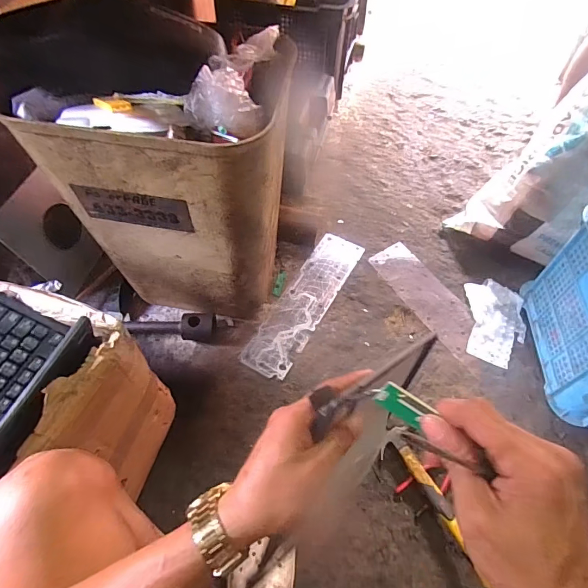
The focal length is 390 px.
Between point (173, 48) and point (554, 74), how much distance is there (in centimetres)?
147.1

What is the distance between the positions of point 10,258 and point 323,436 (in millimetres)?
781

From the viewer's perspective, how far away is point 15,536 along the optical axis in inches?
12.33

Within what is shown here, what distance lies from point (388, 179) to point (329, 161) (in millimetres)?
182

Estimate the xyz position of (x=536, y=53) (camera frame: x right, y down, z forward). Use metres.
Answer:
(0.883, -0.875, 1.437)

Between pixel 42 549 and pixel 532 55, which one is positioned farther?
pixel 532 55

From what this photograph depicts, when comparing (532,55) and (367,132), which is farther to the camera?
(532,55)

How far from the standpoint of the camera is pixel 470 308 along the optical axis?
940 millimetres

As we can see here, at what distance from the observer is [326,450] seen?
30.8 centimetres

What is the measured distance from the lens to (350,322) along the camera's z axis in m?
0.926

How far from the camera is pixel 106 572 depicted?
0.959ft

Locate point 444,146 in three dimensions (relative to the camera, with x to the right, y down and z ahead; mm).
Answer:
(471, -463, 1238)

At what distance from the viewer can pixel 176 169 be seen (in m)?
0.503

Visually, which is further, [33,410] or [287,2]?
[287,2]

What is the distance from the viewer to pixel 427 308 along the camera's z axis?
3.095 feet

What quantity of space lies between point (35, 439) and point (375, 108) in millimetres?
1295

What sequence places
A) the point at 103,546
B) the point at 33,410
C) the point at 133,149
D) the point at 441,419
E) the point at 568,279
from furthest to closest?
the point at 568,279 > the point at 133,149 > the point at 33,410 > the point at 103,546 > the point at 441,419

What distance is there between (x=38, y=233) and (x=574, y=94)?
1.182m

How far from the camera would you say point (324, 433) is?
31.8cm

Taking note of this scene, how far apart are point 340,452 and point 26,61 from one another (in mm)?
580

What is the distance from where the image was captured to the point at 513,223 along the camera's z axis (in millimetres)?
933

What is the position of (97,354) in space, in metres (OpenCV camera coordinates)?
(-0.230, 0.071, 0.462)

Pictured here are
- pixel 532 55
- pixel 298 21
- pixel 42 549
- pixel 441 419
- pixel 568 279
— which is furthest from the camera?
pixel 532 55
